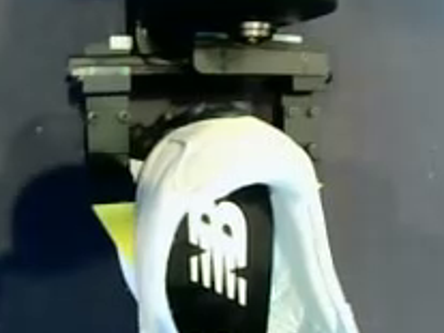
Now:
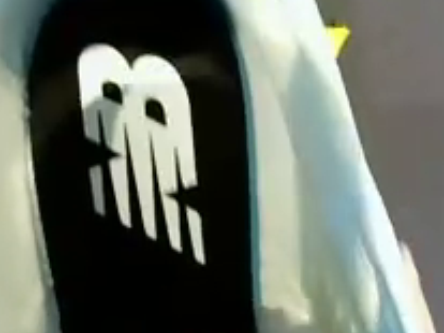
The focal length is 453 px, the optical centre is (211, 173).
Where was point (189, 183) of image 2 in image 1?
[241, 265]
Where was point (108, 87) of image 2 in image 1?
[204, 217]
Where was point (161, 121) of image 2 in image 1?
[230, 235]
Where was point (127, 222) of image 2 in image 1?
[207, 285]
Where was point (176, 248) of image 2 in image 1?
[230, 297]
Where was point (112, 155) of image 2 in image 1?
[202, 251]
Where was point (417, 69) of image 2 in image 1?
[354, 186]
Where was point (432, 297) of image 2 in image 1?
[356, 321]
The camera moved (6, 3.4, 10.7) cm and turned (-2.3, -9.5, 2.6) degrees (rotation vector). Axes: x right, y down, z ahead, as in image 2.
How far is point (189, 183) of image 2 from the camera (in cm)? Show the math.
Match in image 1: (241, 265)
Lens distortion: small
Corrected for the turn = (241, 265) rotated by (2.3, 9.5, -2.6) degrees = (321, 245)
Disparity in x = 321 − 189 = 132 px
Pixels from centre = 321 − 211 = 110 px
Depth = (focal length × move right − pixels from centre × move ahead) / disparity = (453 × 6 − 110 × 10.7) / 132 = (2718 − 1177) / 132 = 1541 / 132 = 11.7 cm
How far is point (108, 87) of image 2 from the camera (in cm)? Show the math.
Match in image 1: (204, 217)
Lens distortion: small
Corrected for the turn = (204, 217) rotated by (2.3, 9.5, -2.6) degrees = (281, 198)
Disparity in x = 281 − 108 = 173 px
Pixels from centre = 281 − 211 = 70 px
Depth = (focal length × move right − pixels from centre × move ahead) / disparity = (453 × 6 − 70 × 10.7) / 173 = (2718 − 749) / 173 = 1969 / 173 = 11.4 cm
